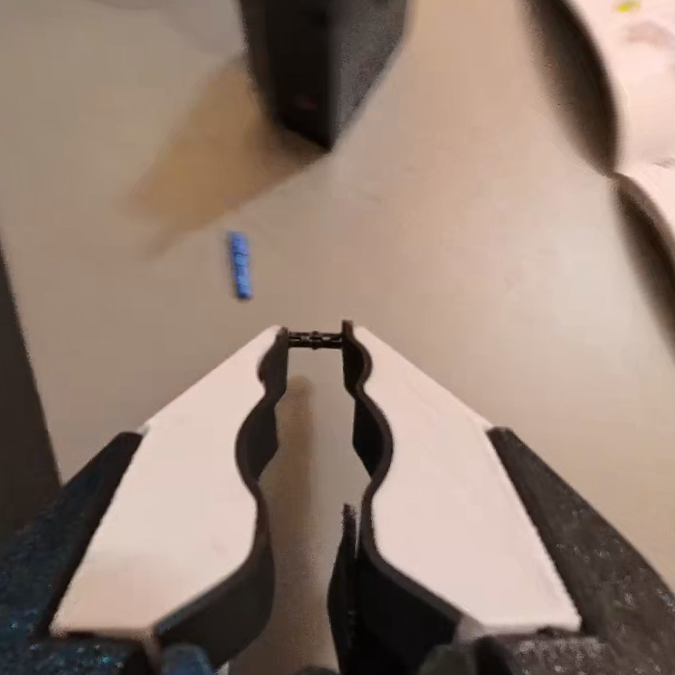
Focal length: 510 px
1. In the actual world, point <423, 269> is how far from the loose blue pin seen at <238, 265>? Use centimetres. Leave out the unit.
6.8
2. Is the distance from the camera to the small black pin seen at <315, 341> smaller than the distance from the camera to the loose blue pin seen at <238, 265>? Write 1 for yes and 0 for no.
1
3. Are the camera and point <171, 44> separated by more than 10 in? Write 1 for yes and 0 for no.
0
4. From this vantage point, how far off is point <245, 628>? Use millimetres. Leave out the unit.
70
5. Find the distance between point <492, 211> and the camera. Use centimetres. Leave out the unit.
19.9
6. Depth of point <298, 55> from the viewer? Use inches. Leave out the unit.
6.4
